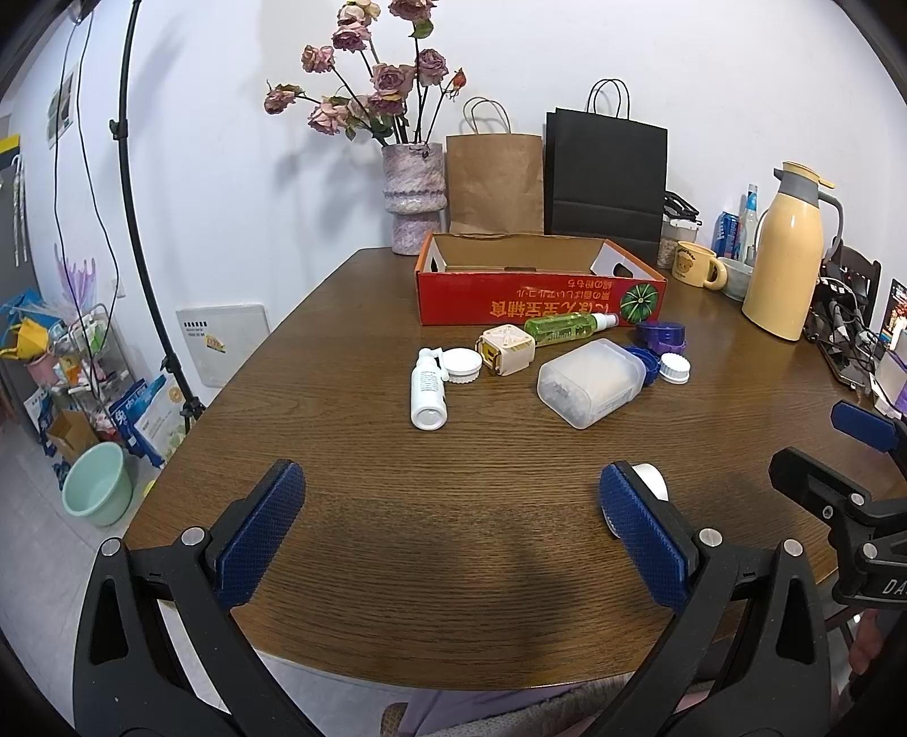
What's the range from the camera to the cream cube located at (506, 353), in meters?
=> Roughly 0.324 meters.
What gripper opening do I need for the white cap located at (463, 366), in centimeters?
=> Roughly 3.8 centimeters.
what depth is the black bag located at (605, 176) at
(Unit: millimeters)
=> Roughly 583 millimeters.
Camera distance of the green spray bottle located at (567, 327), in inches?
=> Roughly 14.8 inches.
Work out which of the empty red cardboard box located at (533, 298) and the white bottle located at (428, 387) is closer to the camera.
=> The white bottle.
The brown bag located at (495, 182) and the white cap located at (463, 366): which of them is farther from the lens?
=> The brown bag.
